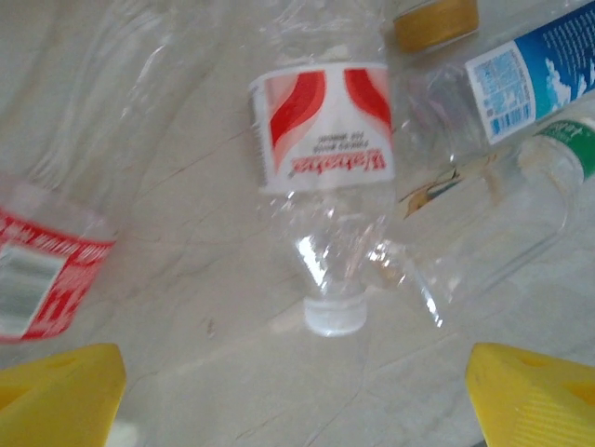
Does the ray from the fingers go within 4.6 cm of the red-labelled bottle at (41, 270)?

No

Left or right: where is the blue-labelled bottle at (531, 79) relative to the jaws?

right

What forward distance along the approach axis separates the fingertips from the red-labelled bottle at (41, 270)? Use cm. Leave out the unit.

4

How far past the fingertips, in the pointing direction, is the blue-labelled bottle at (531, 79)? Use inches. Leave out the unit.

5

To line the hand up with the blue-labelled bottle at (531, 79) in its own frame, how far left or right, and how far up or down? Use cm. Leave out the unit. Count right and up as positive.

11, 6

